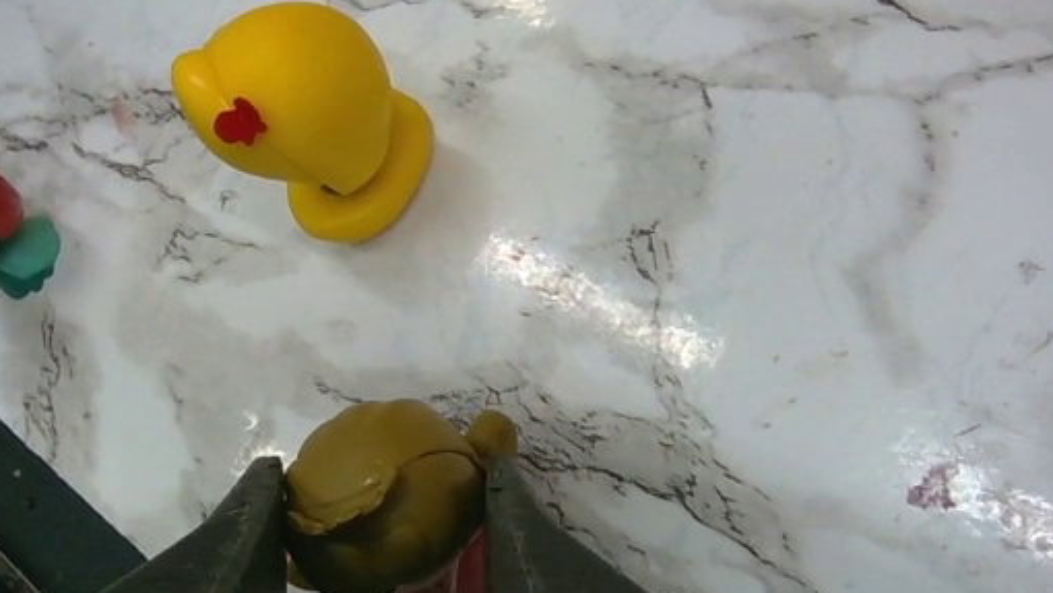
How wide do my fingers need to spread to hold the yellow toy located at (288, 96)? About 3.4 cm.
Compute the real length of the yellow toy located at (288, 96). About 5.3 cm.
